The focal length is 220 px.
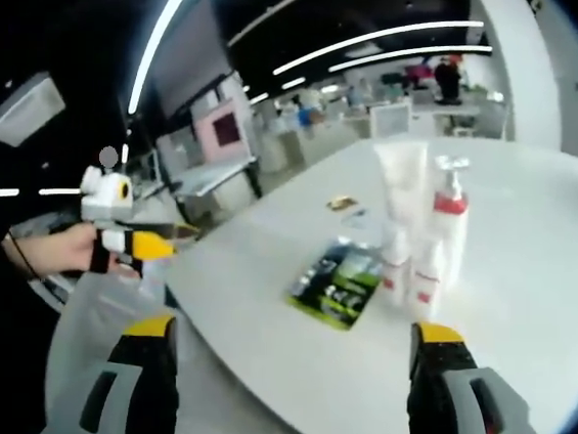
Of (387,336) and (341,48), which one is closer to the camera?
(387,336)

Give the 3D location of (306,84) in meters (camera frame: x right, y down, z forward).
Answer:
(0.334, -2.520, 3.561)

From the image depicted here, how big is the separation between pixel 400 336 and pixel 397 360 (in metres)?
0.032

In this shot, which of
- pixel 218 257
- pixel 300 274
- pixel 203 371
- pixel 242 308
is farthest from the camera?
pixel 218 257

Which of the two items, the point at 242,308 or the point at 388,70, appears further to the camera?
the point at 388,70

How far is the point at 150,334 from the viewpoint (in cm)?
7.6

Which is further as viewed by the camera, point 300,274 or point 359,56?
point 359,56

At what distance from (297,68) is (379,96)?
1613 mm

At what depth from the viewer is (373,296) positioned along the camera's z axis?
0.258 metres

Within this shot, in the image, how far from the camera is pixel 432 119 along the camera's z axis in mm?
1734

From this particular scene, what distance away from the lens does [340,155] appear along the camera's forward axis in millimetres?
963

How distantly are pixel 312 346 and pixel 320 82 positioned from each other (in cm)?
420.2

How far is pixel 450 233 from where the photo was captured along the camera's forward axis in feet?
0.591

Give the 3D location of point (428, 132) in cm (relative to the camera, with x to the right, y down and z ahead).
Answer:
(146.0, -89.9, 181.5)

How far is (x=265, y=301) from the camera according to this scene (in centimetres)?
31.7

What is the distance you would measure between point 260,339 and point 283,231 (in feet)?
0.904

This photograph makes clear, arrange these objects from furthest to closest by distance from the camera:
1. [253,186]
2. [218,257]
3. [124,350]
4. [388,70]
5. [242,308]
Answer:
[388,70], [253,186], [218,257], [242,308], [124,350]

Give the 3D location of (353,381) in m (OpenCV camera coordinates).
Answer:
(0.067, 0.168, 0.168)

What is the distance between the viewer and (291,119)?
3040mm

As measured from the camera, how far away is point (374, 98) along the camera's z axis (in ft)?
10.228

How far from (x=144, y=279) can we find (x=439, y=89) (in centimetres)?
412.8

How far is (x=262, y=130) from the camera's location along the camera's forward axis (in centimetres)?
341.3

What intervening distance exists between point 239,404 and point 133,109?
414.4 centimetres
